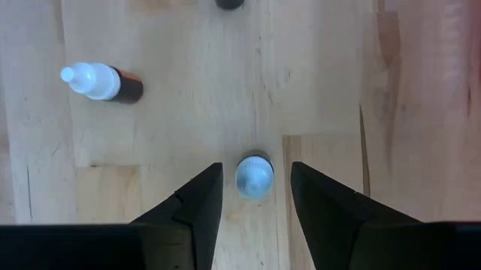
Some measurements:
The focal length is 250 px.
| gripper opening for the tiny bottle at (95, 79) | 18 millimeters |
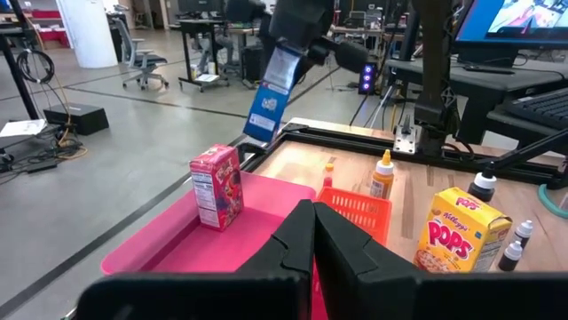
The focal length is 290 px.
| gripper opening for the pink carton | 76 millimeters |
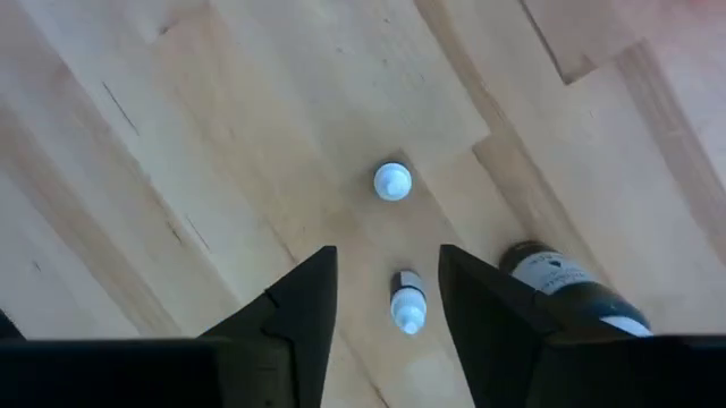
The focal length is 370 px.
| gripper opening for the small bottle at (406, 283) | 17 millimeters |
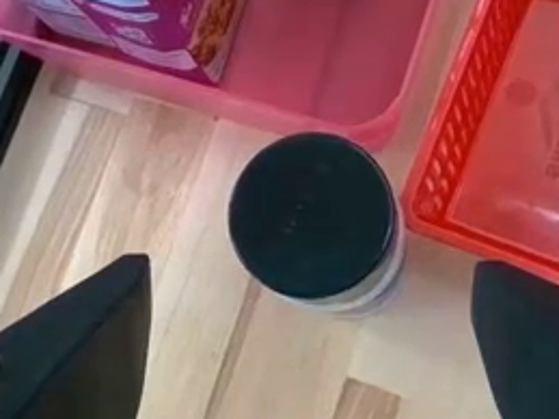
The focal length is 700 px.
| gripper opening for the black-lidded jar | 44 millimeters |
